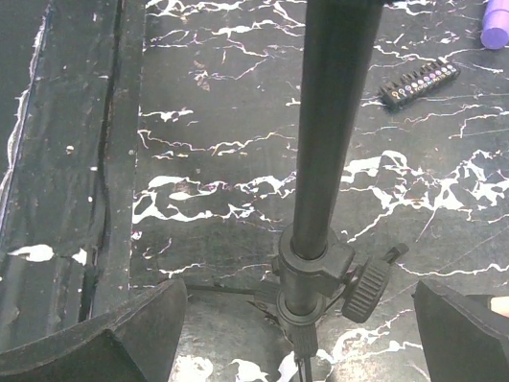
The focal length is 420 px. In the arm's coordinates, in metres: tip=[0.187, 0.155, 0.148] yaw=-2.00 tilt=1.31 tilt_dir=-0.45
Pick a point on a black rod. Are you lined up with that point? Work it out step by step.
Black rod: at (347, 59)
Spot straight below the gripper: (287, 352)
Offset right in the image ≈ 0.006 m
Offset up in the image ≈ 0.027 m
Image right, in the arm's axes = (cos(yaw), sin(yaw)) = (cos(-2.00), sin(-2.00)) = (-0.416, -0.909)
Image up, in the arm's axes = (-sin(yaw), cos(yaw)) = (0.909, -0.416)
Move = offset right * image right + offset up * image up = 0.006 * (-0.416, -0.909) + 0.027 * (0.909, -0.416) = (0.022, -0.017) m
New position = tip + move = (0.187, 0.155) + (0.022, -0.017) = (0.209, 0.138) m
Distance to move = sqrt(0.022^2 + (-0.017)^2) = 0.028 m
Lined up (within 0.02 m)? 0.028 >= 0.02, so no
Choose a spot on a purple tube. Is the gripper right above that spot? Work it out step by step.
Purple tube: at (502, 19)
Spot straight below the gripper: (287, 352)
Offset right in the image ≈ 0.192 m
Offset up in the image ≈ 0.284 m
Image right, in the arm's axes = (cos(yaw), sin(yaw)) = (cos(-2.00), sin(-2.00)) = (-0.416, -0.909)
Image up, in the arm's axes = (-sin(yaw), cos(yaw)) = (0.909, -0.416)
Move = offset right * image right + offset up * image up = 0.192 * (-0.416, -0.909) + 0.284 * (0.909, -0.416) = (0.178, -0.293) m
New position = tip + move = (0.187, 0.155) + (0.178, -0.293) = (0.365, -0.138) m
Distance to move = sqrt(0.178^2 + (-0.293)^2) = 0.343 m
Lined up (within 0.02 m)? 0.343 >= 0.02, so no
